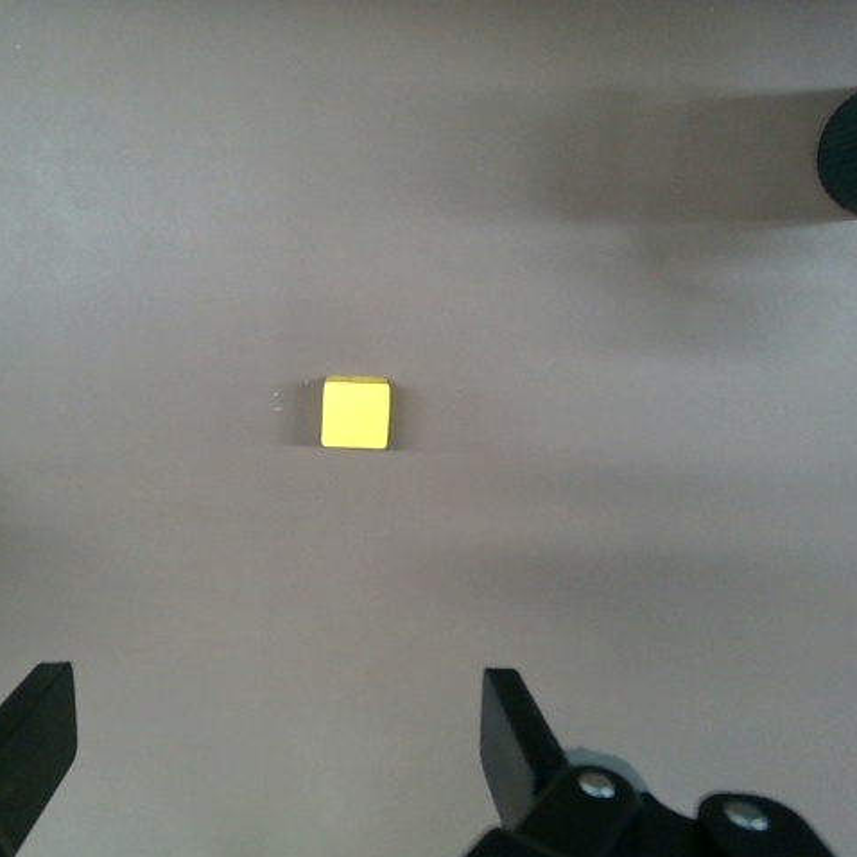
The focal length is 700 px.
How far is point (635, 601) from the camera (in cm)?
59.8
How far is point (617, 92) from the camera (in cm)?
52.4
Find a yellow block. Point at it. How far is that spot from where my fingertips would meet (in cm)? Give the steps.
Where the fingertips would meet: at (285, 685), depth ≈ 16.4 cm
Yellow block: at (355, 402), depth ≈ 50.7 cm
Forward = object depth − fingertip depth = 50.7 − 16.4 = 34.3 cm
Right of the fingertips ≈ 2.9 cm
Down from the fingertips ≈ -8.2 cm
Total distance = √(forward² + right² + down²) = √(34.3² + 2.9² + (-8.2)²) = 35.4 cm
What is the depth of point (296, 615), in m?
0.609
